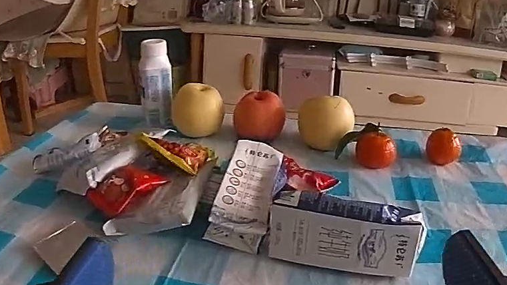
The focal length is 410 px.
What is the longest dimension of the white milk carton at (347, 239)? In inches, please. Around 5.2 in.
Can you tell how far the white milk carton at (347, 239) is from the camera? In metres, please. Around 0.332 m.
